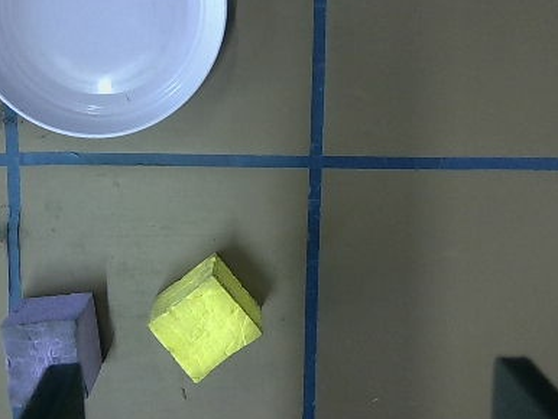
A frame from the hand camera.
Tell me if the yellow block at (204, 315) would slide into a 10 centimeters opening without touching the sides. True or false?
True

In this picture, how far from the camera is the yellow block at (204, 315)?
About 48.4 centimeters

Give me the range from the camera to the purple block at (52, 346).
About 48.9 centimeters

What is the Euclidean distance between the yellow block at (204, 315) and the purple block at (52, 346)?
About 11.4 centimeters

